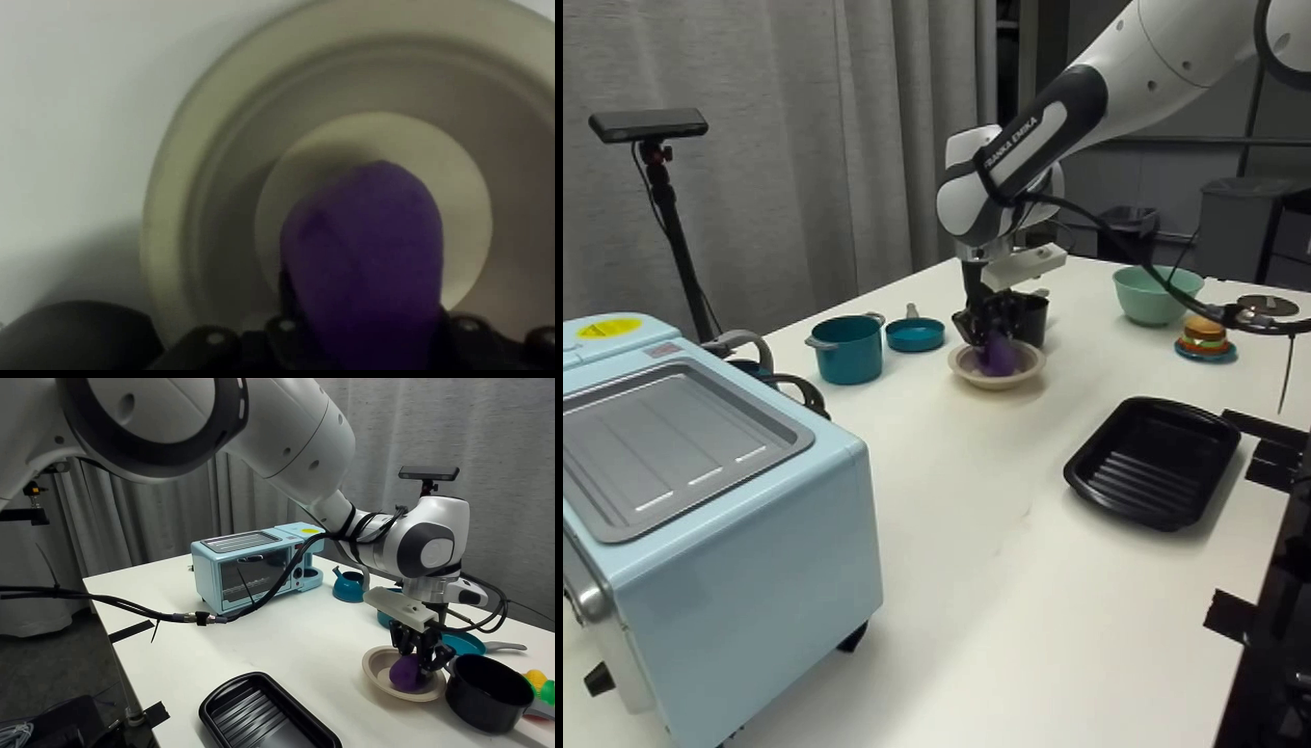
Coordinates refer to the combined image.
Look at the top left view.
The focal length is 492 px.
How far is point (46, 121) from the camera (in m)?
0.19
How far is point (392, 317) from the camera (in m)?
0.13
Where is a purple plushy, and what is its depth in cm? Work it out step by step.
Position in the image: (375, 242)
Edge pixels: (328, 186), (425, 357)
Apparent size = sqrt((425 - 328)^2 + (357 - 186)^2) = 197 px
Actual size: about 5.7 cm
Distance from the camera = focal length * actual size / apparent size = 492 * 5.7 / 197 = 14.2 cm
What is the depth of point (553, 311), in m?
0.16
